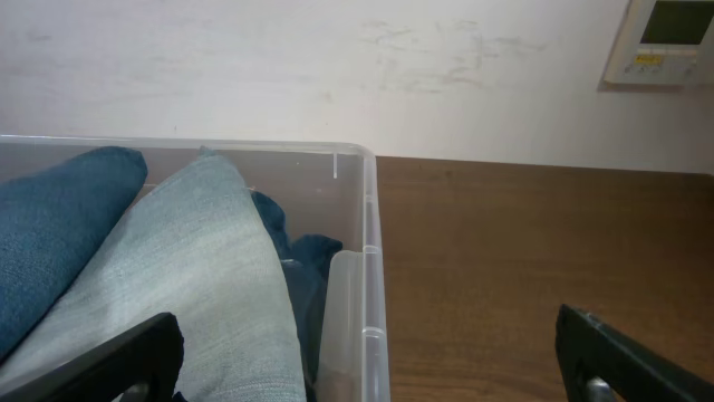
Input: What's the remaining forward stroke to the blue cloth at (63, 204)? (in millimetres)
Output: Approximately 131 millimetres.
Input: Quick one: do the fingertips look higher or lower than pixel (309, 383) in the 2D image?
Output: Higher.
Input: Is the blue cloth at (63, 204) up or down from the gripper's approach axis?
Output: Down.
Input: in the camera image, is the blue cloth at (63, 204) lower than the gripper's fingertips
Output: No.
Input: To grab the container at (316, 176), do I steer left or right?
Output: Left.
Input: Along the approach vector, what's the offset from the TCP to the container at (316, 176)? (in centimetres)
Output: Approximately 22.4 centimetres.
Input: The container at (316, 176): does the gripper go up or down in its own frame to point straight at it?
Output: Down.
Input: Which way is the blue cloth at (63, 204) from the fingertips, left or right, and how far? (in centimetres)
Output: Left: 18.4 centimetres.
